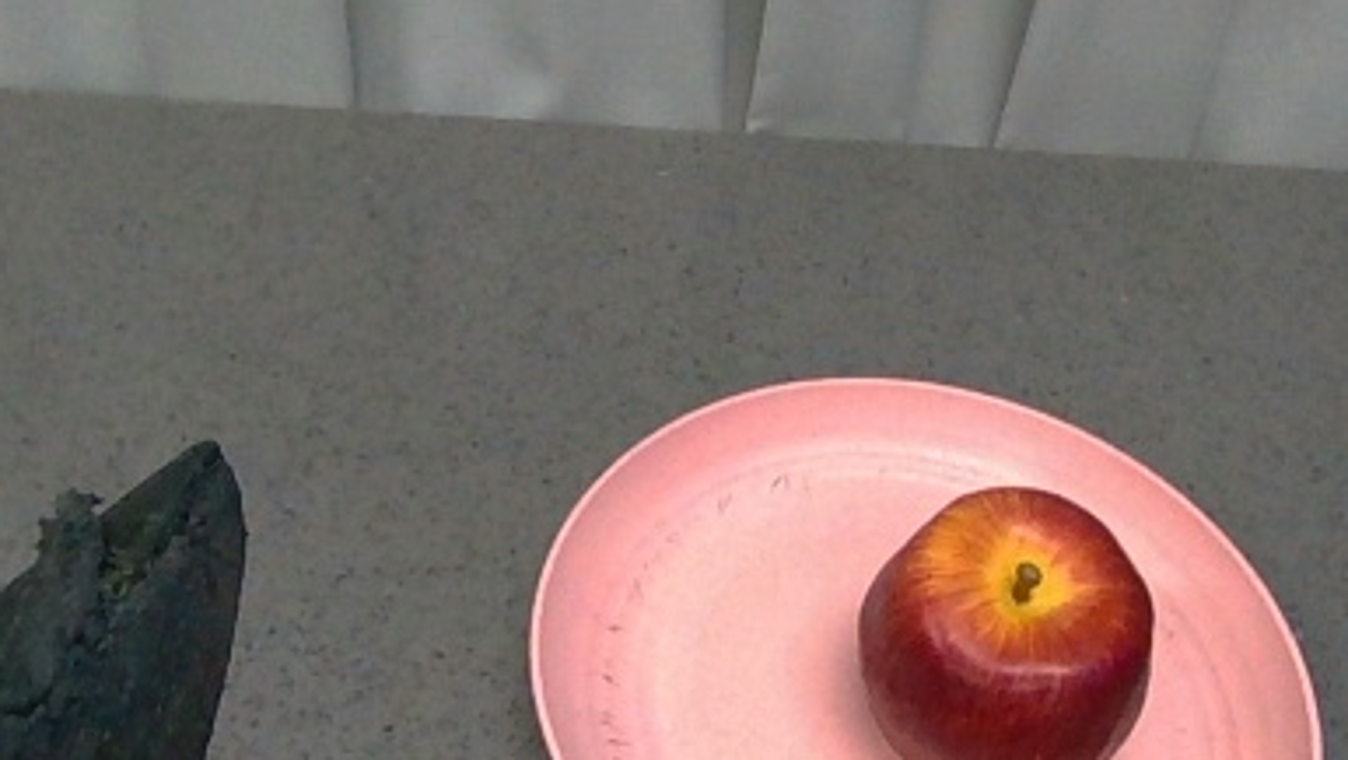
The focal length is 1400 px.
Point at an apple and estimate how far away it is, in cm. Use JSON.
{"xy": [1006, 639], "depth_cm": 35.7}
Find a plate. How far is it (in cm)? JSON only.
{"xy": [723, 667], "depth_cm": 42.5}
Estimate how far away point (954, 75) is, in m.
0.69
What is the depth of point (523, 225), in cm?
62.8
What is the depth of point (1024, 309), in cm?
59.7
